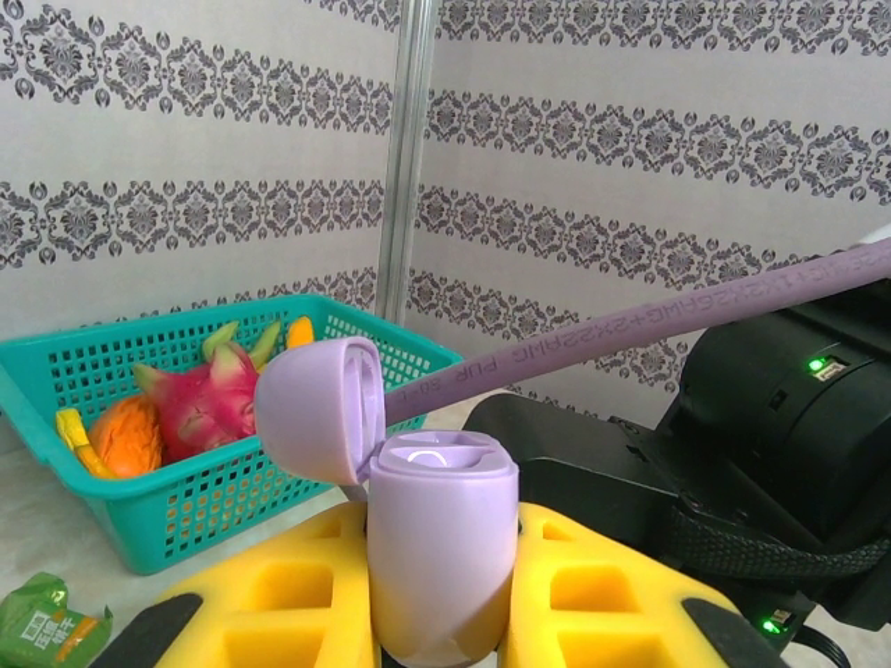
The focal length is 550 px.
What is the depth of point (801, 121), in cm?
56.8
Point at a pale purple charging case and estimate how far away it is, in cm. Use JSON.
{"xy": [443, 487], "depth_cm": 6.6}
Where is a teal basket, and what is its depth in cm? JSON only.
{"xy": [162, 515], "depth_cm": 35.2}
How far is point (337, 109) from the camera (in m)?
0.709
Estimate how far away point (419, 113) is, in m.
0.797
